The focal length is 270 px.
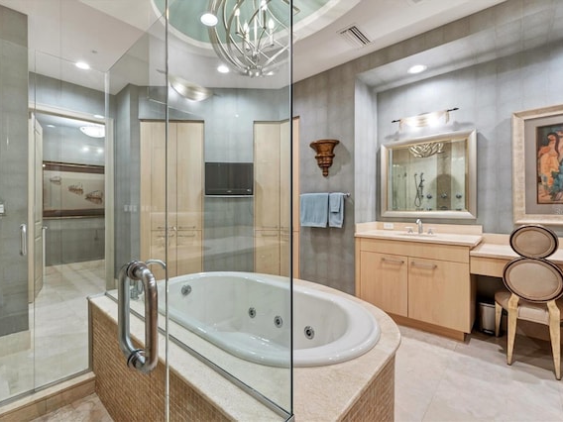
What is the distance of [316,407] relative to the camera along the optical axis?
0.88 meters

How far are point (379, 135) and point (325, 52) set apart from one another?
1077mm

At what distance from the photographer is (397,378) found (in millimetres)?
1846

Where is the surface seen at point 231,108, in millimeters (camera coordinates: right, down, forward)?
(-311, -633, 1685)

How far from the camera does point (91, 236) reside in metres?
2.68

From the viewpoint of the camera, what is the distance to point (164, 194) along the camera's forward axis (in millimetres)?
1781

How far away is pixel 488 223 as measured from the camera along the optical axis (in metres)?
2.58

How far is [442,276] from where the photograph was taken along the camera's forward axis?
7.68 ft

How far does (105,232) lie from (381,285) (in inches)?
108

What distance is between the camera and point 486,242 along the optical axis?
8.42 ft

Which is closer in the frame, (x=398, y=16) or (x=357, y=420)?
(x=357, y=420)

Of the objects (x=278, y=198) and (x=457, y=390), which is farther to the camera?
(x=457, y=390)

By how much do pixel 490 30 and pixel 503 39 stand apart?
21 cm

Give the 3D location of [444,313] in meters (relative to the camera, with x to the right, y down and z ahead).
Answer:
(1.35, 0.85, 2.33)

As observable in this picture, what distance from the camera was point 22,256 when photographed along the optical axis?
2.14 m

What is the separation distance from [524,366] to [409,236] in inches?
45.7

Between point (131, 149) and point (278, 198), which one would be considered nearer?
point (278, 198)

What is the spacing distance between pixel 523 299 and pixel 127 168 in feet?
10.6

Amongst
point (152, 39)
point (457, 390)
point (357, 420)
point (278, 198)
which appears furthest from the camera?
point (152, 39)

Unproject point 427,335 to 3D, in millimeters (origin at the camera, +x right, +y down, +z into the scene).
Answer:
(1264, 1079, 2431)

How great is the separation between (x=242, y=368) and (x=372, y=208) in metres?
2.53

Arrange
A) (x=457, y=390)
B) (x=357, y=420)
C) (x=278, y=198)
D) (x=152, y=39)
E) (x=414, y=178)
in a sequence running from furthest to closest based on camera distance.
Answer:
1. (x=414, y=178)
2. (x=152, y=39)
3. (x=457, y=390)
4. (x=278, y=198)
5. (x=357, y=420)

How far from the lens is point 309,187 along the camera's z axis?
3.33 m
